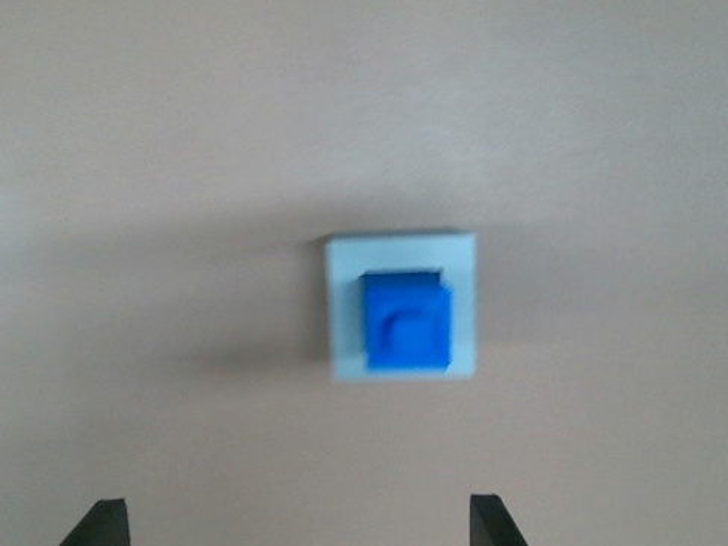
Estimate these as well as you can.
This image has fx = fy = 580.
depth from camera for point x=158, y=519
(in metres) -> 0.466 metres.
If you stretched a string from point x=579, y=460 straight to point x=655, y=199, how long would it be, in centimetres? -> 21.5 centimetres.
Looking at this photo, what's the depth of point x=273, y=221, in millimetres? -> 442 millimetres.
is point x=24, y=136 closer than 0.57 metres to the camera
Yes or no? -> Yes.
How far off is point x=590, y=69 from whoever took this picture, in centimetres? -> 43.5 centimetres.
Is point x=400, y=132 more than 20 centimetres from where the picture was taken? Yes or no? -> Yes.
